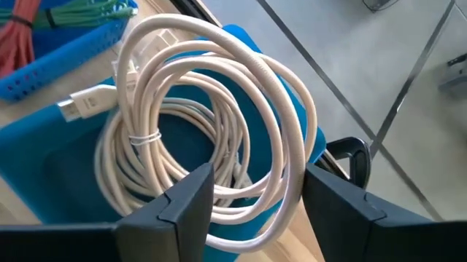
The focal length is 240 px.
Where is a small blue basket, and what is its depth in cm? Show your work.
Position in the image: (67, 46)
Edge pixels: (47, 29), (70, 70)
Size in the image = √((70 - 47)² + (70 - 29)²) = 47 px
Physical size ≈ 4.3 cm
Distance = focal length · physical size / size in the image = 240 · 4.3 / 47 = 22.0 cm
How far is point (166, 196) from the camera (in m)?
0.071
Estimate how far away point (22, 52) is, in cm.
20.7
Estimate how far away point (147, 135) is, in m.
0.168
